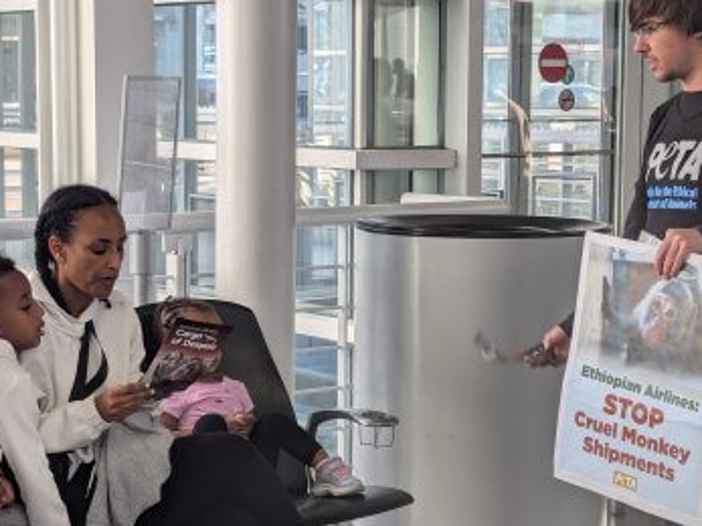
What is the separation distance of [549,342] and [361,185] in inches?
96.5

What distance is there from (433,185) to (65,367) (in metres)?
2.81

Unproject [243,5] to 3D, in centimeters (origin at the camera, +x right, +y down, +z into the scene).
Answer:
(-28, -68, 444)

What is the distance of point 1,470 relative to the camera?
337cm

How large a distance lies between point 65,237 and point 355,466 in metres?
1.43

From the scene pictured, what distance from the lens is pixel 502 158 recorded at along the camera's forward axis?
20.8 ft

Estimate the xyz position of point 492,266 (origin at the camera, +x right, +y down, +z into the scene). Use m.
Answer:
(0.37, 0.01, 4.36)

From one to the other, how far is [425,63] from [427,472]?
83.3 inches

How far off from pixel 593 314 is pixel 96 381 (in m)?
1.06

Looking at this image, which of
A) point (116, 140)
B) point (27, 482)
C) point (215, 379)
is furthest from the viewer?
point (116, 140)

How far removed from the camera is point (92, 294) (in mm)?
3602

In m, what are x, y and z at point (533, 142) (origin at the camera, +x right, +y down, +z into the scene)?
(0.70, -0.46, 6.43)

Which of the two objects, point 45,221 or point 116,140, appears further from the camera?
point 116,140

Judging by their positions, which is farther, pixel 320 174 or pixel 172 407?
pixel 320 174

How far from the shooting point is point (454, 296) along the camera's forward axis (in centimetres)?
438

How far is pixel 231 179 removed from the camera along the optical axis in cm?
449

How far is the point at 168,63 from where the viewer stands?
22.0 feet

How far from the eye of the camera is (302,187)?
6.22 metres

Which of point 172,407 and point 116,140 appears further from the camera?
point 116,140

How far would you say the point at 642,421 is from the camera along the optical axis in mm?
3435

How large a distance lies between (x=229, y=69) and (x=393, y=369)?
2.98 ft

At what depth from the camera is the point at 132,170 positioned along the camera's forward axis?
4.39 m

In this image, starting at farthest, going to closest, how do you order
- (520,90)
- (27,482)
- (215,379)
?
(520,90) → (215,379) → (27,482)
